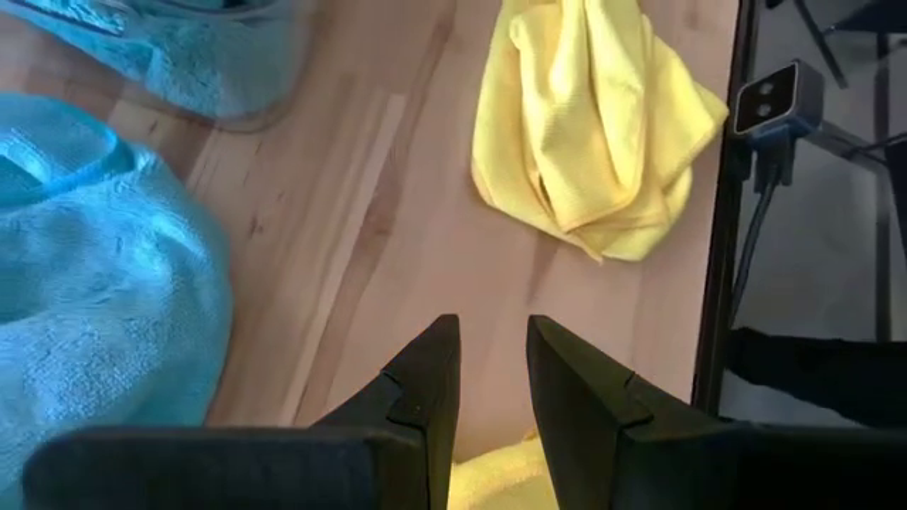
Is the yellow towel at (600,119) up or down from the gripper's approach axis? Up.
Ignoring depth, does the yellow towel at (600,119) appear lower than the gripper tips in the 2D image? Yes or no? No.
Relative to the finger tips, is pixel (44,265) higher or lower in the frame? Higher.
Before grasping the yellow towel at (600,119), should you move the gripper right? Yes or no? Yes.
